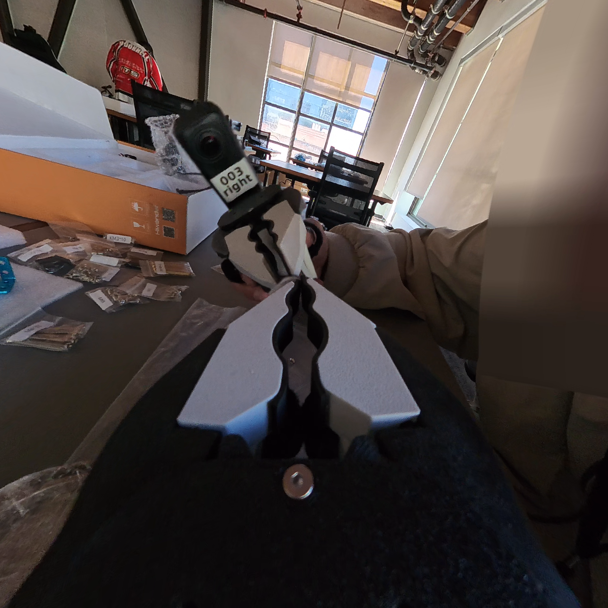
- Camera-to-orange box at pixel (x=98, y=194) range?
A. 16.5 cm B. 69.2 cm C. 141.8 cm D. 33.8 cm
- D
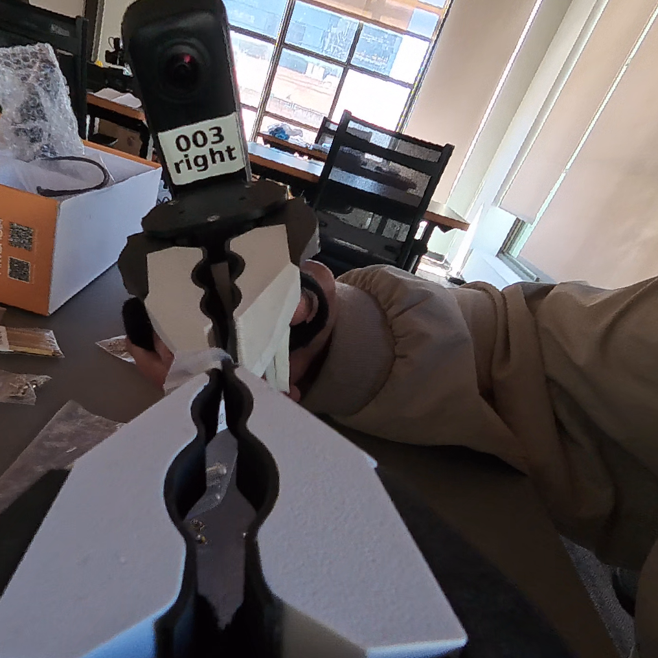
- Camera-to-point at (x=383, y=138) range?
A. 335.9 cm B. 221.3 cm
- B
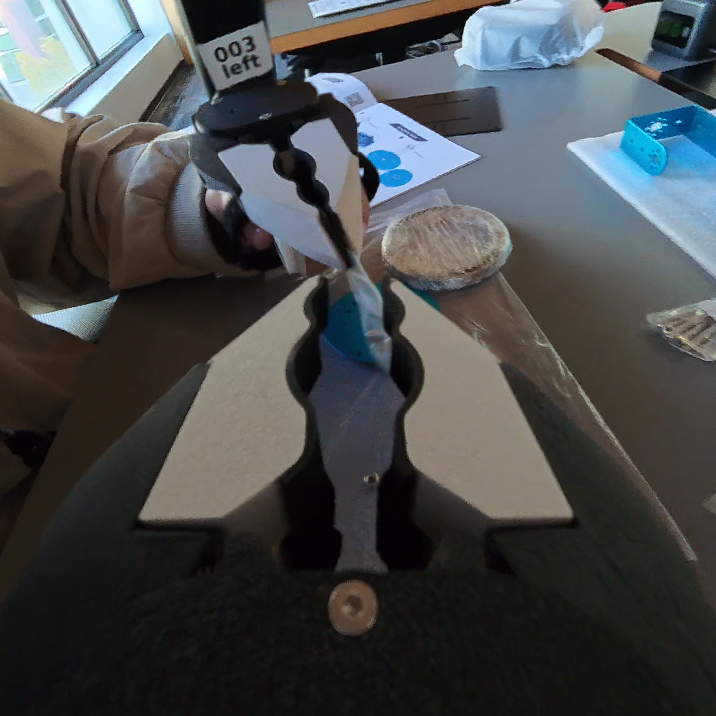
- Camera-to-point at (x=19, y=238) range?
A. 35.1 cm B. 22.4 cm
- A
